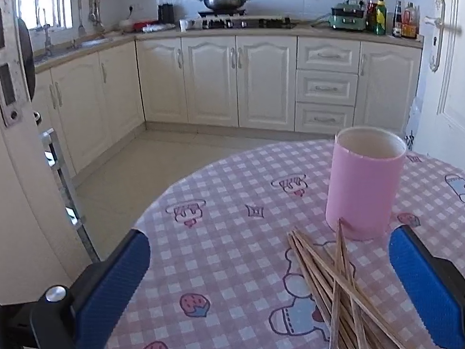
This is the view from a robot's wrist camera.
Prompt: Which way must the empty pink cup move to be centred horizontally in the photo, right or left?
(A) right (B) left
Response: (B) left

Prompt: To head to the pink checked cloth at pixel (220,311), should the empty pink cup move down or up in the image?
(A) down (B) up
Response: (A) down

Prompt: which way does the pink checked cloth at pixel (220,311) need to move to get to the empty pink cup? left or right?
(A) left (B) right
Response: (B) right

